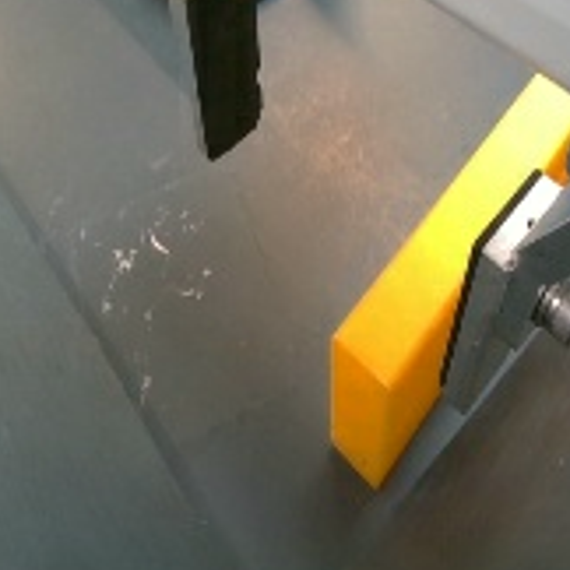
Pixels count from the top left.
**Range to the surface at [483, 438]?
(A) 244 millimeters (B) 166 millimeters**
(B)

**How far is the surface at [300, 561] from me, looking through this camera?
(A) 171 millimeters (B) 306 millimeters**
(A)

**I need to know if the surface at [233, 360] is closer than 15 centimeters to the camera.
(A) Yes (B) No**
(B)

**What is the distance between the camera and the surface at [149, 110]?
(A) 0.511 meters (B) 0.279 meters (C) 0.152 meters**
(B)

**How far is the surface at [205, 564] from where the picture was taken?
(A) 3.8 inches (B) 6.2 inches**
(B)

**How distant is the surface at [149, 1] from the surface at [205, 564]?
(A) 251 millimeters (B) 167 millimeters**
(A)

